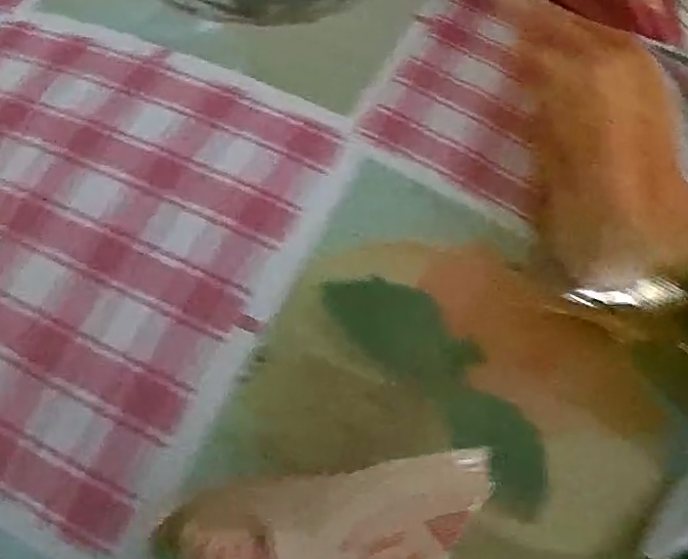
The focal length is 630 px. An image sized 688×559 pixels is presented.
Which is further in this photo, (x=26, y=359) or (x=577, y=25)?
(x=577, y=25)

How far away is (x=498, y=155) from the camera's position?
17.5 centimetres

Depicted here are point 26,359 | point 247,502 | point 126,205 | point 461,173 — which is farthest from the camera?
point 461,173

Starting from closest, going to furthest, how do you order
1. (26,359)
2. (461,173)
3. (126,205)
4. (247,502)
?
1. (247,502)
2. (26,359)
3. (126,205)
4. (461,173)

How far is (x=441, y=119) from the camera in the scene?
17.8 centimetres

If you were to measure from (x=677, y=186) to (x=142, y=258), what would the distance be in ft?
0.417

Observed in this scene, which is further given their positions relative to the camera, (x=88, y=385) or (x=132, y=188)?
(x=132, y=188)

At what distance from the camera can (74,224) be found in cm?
14.4

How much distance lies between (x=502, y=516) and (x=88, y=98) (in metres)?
0.152

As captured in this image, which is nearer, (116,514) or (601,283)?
(116,514)

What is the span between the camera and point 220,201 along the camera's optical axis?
0.152m

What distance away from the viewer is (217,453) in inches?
4.95

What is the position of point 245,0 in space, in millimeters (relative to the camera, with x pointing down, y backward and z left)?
(-92, -188, 30)

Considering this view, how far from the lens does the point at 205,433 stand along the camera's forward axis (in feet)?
0.417

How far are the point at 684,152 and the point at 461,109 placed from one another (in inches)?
2.60

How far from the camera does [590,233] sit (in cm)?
13.6

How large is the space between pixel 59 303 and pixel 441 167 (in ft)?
0.339

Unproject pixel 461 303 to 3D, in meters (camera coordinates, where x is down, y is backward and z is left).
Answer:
(0.005, -0.151, -0.028)

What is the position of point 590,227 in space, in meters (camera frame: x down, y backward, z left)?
(-0.014, -0.136, -0.055)

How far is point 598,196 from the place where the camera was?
0.440 ft

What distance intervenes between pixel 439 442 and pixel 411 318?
30 mm

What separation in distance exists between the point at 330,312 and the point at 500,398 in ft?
0.145

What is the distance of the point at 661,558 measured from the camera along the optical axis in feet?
0.403
